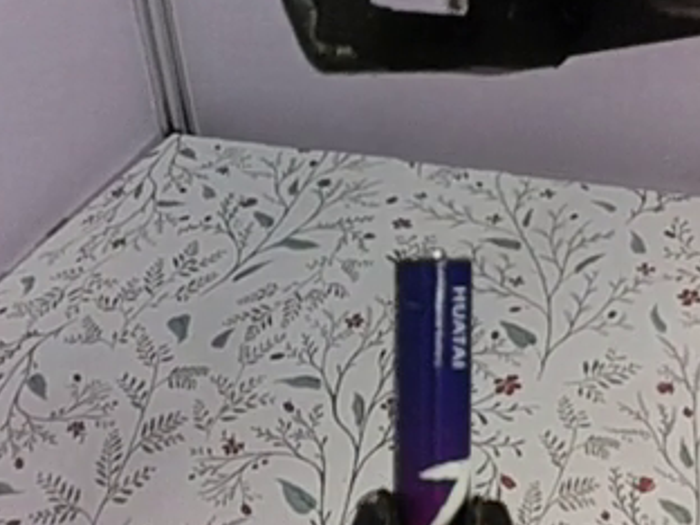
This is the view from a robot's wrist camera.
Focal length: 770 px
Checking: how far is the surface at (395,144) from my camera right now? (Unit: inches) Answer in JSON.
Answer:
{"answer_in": 32.1}
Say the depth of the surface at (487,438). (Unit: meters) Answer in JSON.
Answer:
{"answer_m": 0.461}
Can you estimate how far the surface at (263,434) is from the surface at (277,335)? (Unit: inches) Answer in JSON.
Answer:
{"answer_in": 3.7}
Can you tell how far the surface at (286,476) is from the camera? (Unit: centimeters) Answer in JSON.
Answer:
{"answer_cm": 45.6}
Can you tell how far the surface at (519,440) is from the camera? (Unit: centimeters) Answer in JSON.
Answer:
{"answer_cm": 45.6}
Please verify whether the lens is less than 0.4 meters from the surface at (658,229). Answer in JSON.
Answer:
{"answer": false}
